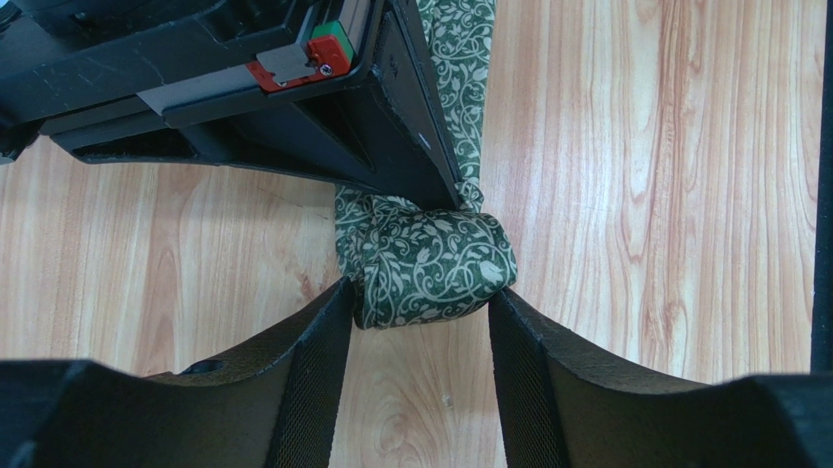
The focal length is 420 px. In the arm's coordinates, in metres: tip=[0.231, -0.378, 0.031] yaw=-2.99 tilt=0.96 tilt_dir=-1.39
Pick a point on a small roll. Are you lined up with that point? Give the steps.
Small roll: pixel (431, 268)
Spot straight below the gripper: (420, 291)
Gap right in the image ≈ 0.004 m
Gap up in the image ≈ 0.008 m
Image right, in the arm's axes = (cos(yaw), sin(yaw)) = (cos(-2.99), sin(-2.99)) = (-0.989, -0.151)
Image up, in the arm's axes = (-sin(yaw), cos(yaw)) = (0.151, -0.989)
Move = gap right × image right + gap up × image up = 0.004 × (-0.989, -0.151) + 0.008 × (0.151, -0.989) = (-0.003, -0.009) m
Target = tip + move = (0.231, -0.378) + (-0.003, -0.009) = (0.228, -0.387) m
Length of the move = √((-0.003)² + (-0.009)²) = 0.009 m
Lined up (within 0.02 m)? 0.009 < 0.02, so yes
